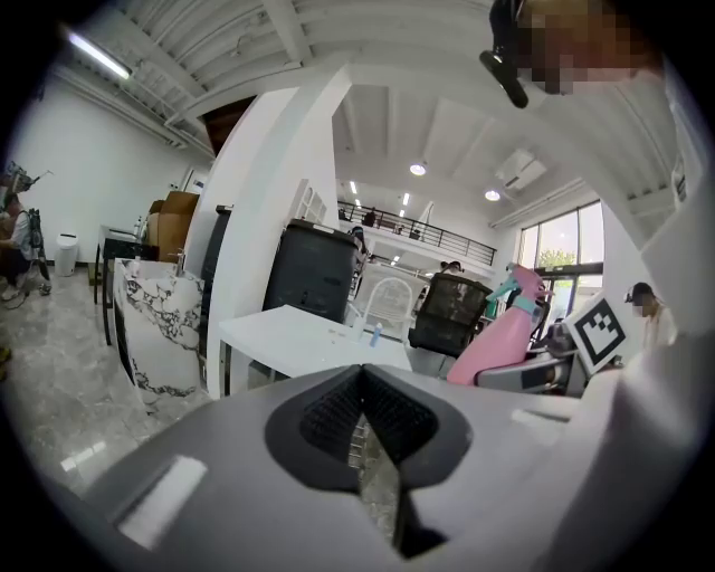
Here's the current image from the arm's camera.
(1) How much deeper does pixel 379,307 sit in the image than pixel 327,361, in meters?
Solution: by 0.74 meters
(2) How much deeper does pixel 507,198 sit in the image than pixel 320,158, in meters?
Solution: by 1.90 meters
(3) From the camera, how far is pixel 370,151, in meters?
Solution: Approximately 5.69 meters.
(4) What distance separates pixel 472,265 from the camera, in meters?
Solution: Close to 5.82 meters.
